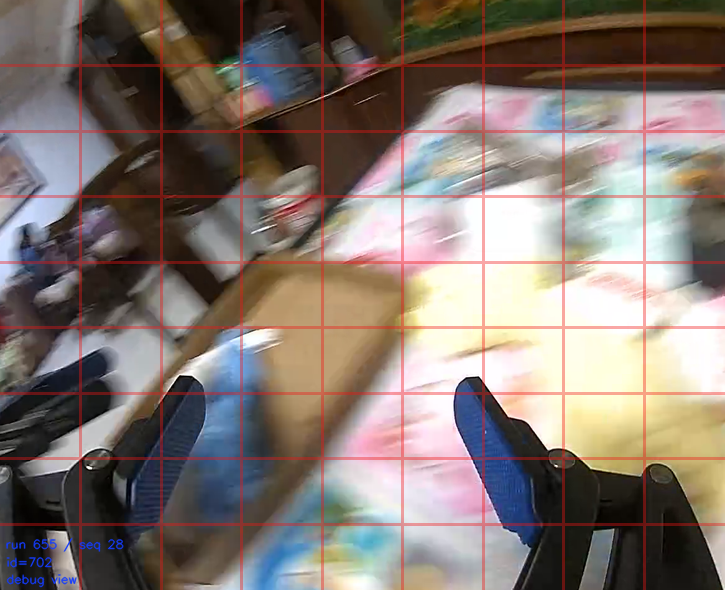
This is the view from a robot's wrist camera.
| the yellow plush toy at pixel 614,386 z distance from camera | 20.3 centimeters |
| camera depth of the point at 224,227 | 298.3 centimeters |
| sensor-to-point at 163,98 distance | 303.6 centimeters |
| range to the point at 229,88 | 181.4 centimeters |
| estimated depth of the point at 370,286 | 36.1 centimeters |
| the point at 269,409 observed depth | 31.9 centimeters |
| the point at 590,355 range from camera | 22.7 centimeters |
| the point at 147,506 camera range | 6.9 centimeters |
